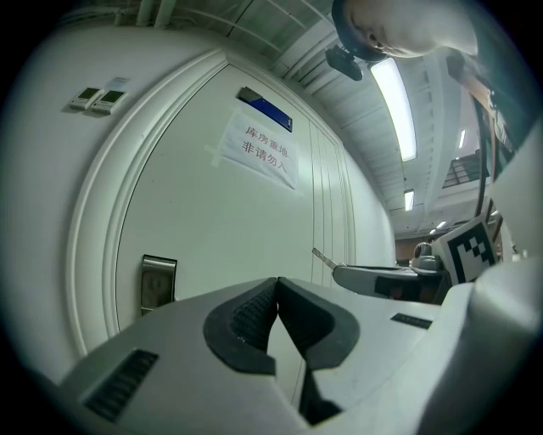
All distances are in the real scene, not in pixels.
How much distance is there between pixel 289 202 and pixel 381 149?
193.2 centimetres

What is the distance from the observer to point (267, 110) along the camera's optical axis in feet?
1.53

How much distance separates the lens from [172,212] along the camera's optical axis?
23.1 centimetres

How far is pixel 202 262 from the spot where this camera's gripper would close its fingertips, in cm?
22.3

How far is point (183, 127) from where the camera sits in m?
0.26

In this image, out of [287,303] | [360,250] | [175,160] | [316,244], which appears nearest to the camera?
[287,303]

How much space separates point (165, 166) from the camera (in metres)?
0.23

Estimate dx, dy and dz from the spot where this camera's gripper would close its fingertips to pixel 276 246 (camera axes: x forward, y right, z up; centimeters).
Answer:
(27.0, -0.2, -3.8)

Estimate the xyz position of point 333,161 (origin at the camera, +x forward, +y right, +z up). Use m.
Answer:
(0.780, 0.397, 0.376)

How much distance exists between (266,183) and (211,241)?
23.8 cm

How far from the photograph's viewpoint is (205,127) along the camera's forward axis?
0.978 feet

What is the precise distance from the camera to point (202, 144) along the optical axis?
28.9 cm

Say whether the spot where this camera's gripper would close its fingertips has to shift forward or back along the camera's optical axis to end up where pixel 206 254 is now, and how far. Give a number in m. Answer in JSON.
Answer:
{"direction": "forward", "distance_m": 0.151}

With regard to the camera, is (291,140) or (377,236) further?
(377,236)

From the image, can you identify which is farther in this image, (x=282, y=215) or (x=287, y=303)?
(x=282, y=215)

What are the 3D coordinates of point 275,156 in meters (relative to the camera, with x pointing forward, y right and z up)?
(0.444, 0.005, 0.220)

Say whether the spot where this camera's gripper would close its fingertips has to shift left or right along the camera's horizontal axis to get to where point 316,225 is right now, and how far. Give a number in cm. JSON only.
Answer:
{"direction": "right", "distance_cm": 17.4}

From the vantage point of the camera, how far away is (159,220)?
0.21 meters

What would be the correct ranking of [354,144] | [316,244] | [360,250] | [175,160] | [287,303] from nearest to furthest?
[287,303] < [175,160] < [316,244] < [360,250] < [354,144]

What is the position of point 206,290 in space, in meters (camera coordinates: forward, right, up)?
(0.242, -0.150, -0.166)

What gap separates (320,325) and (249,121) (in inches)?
21.28

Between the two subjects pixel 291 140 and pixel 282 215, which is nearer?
pixel 282 215

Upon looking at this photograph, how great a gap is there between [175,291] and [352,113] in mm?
1846

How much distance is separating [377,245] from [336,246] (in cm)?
132.3

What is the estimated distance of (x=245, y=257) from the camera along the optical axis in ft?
1.03

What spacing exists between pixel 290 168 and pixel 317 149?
0.34m

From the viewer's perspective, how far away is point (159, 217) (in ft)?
0.70
